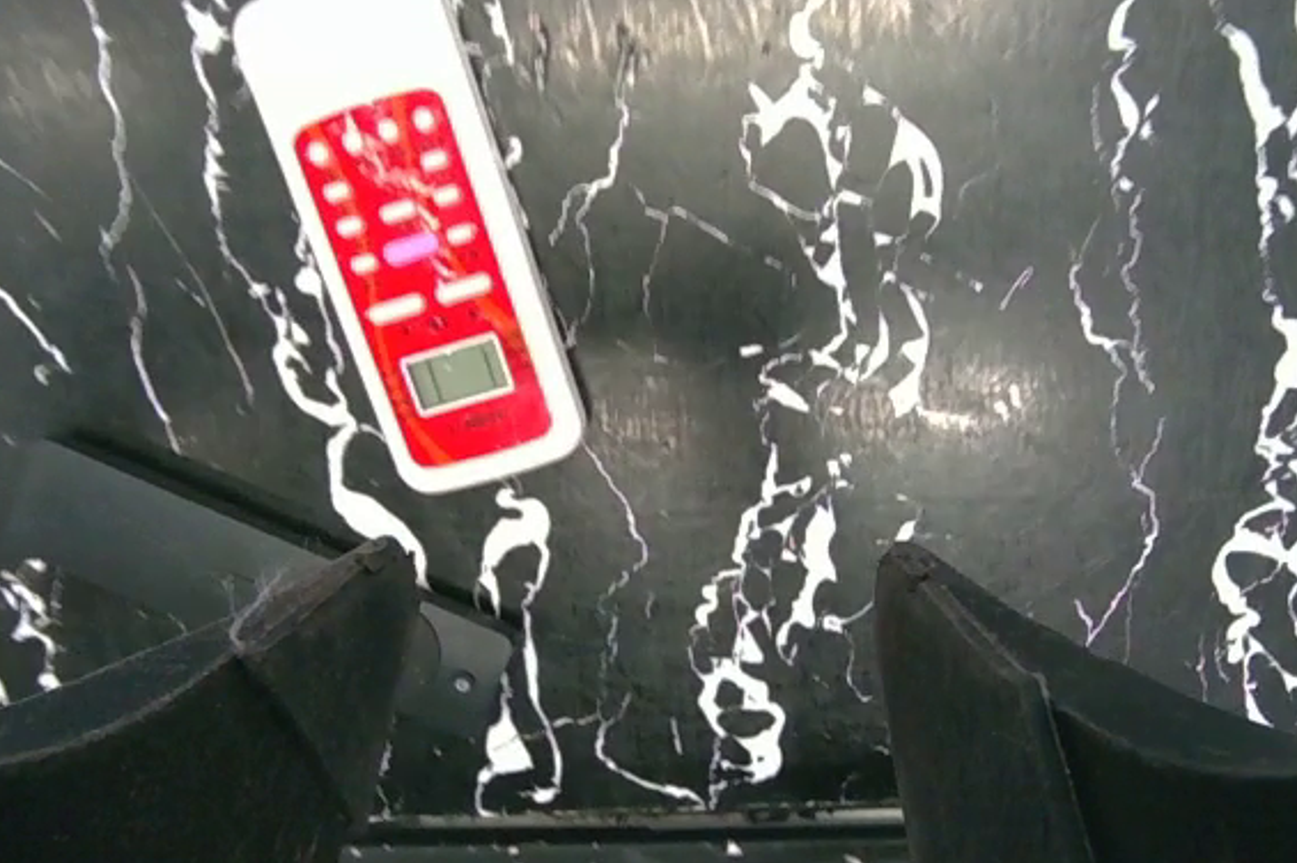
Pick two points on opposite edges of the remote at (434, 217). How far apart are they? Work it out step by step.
Physical size ~ 5.4 cm
Edges: (316, 257), (509, 193)
Apparent size = sqrt((509 - 316)**2 + (257 - 193)**2) = 203 px
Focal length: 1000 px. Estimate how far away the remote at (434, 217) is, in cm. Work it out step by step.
Depth = focal length * physical size / apparent size = 1000 * 5.4 / 203 = 26.6 cm
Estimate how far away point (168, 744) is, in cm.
7.8
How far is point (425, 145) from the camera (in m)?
0.250
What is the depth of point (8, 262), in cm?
28.0
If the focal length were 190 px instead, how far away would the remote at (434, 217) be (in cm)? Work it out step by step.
Depth = focal length * physical size / apparent size = 190 * 5.4 / 203 = 5.1 cm
